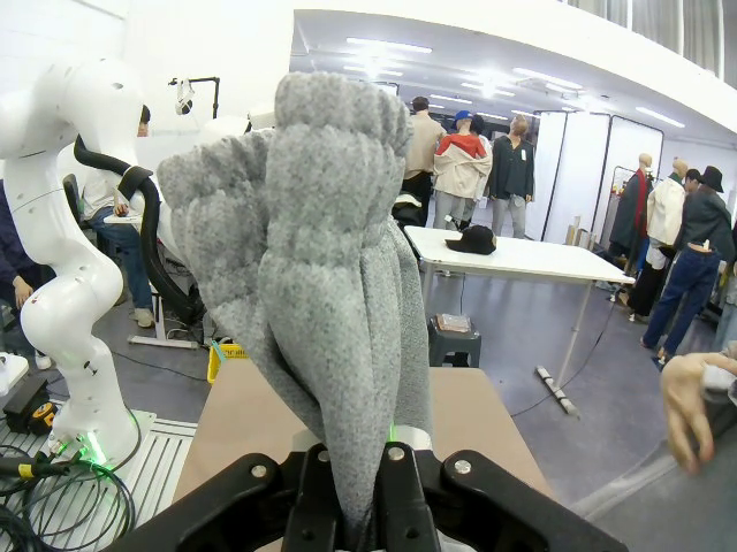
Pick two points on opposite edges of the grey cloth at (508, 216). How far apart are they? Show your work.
Physical span ≈ 37.3 cm
Opposite edges: (493, 216), (526, 217)
Span in the image = sqrt((526 - 493)^2 + (217 - 216)^2) = 33 px
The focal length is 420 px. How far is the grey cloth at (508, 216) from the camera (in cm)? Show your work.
Depth = focal length * physical span / span in the image = 420 * 37.3 / 33 = 474.7 cm
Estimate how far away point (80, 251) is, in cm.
60.9
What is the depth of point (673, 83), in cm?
352.2
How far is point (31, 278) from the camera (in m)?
1.84
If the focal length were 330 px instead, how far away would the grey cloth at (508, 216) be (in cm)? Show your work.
Depth = focal length * physical span / span in the image = 330 * 37.3 / 33 = 373.0 cm
